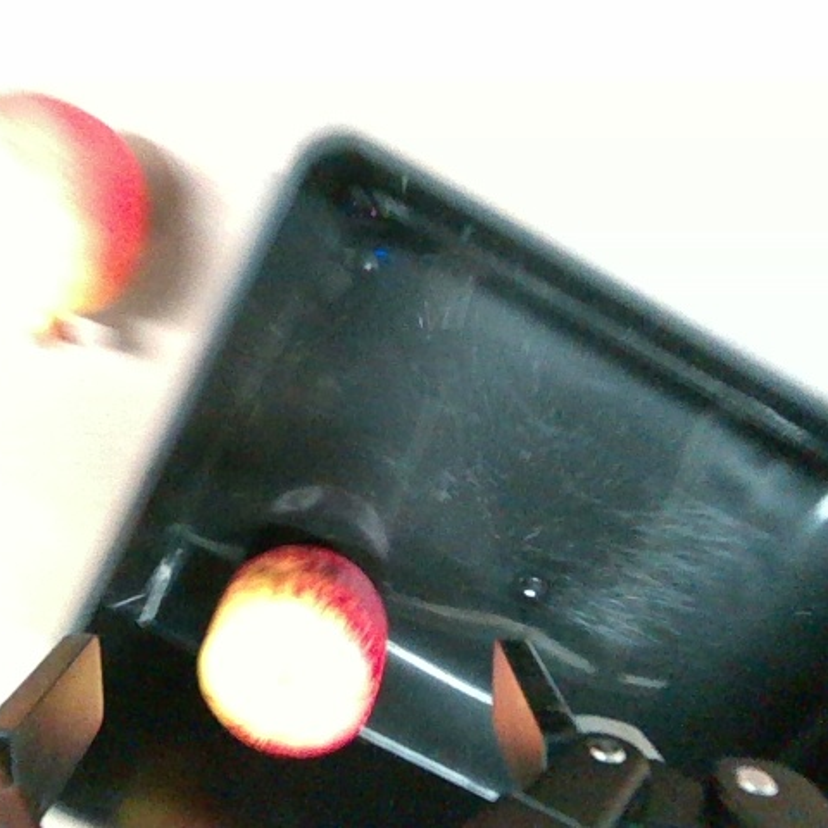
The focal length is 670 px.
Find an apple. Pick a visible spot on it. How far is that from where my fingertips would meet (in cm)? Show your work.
Where the fingertips would meet: at (296, 674), depth ≈ 16.4 cm
Apple: at (294, 649), depth ≈ 24.5 cm
Ahead = object depth - fingertip depth = 24.5 - 16.4 = 8.1 cm
Right of the fingertips ≈ -0.6 cm
Down from the fingertips ≈ 2.1 cm
Straight-line distance = sqrt(ahead^2 + right^2 + down^2) = sqrt(8.1^2 + (-0.6)^2 + 2.1^2) = 8.4 cm
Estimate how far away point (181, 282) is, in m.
0.276
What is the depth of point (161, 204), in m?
0.269
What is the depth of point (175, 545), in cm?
31.0
